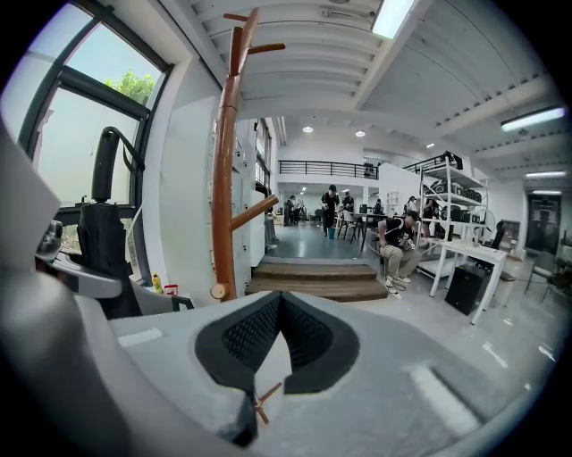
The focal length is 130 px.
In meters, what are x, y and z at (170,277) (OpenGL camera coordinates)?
(-0.884, -0.387, -0.826)

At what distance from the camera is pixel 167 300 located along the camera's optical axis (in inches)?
20.30

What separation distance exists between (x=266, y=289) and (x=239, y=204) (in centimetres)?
101.1

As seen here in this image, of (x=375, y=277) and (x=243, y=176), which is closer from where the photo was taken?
(x=243, y=176)

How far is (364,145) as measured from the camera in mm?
5242

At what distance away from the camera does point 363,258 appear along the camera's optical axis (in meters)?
2.013

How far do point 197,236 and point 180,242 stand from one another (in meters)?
0.159

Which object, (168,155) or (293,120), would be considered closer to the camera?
(168,155)

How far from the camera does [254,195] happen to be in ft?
5.473

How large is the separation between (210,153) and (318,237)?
3.009 meters

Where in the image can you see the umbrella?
(99, 240)

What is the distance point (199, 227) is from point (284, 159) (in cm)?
572.1

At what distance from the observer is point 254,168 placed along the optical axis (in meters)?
1.665

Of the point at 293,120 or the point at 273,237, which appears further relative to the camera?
the point at 293,120

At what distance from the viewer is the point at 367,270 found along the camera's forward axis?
1.739 metres

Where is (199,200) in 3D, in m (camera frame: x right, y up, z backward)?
(-0.513, 0.161, -0.731)

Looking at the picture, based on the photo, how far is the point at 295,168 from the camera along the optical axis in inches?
221.22

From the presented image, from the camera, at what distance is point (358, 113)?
1.579 metres

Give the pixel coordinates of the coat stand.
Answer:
(223, 178)
